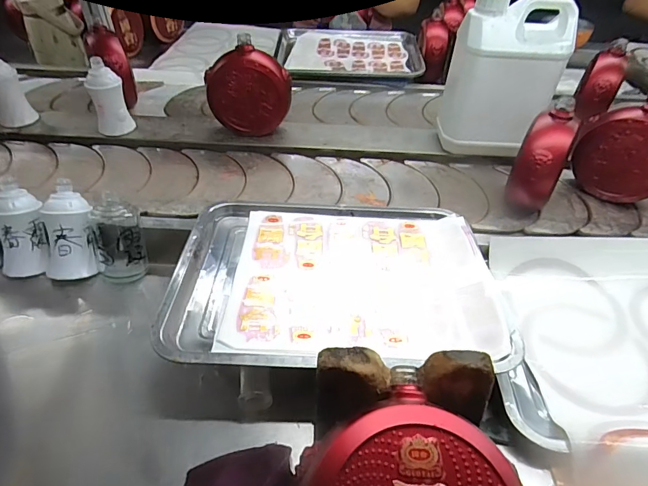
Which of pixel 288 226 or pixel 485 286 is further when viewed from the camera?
pixel 288 226

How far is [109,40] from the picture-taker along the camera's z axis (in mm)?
770

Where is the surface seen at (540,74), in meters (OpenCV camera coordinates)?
(0.326, -0.255, 0.622)

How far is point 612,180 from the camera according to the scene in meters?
0.63

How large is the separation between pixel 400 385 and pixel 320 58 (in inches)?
36.12

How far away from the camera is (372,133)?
29.90 inches

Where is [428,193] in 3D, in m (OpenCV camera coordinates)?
(0.165, -0.079, 0.653)

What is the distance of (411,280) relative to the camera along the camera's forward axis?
467 millimetres

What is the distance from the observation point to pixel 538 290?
0.51 metres

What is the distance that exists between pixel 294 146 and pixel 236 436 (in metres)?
0.49

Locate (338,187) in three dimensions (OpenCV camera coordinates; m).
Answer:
(0.023, -0.088, 0.653)

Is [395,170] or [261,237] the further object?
[395,170]

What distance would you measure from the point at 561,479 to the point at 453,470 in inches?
7.53

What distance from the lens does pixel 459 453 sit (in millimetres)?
245

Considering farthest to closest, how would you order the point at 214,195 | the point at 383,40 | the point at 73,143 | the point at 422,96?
the point at 383,40 → the point at 422,96 → the point at 73,143 → the point at 214,195

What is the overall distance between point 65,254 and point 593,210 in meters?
0.75

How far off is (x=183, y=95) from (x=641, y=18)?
1593 mm

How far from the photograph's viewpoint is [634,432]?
37.0 cm

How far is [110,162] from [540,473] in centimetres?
72.1

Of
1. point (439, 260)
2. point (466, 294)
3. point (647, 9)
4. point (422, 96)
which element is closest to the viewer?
point (466, 294)

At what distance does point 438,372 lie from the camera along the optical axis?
28.8 centimetres

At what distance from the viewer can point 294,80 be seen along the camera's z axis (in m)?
0.94
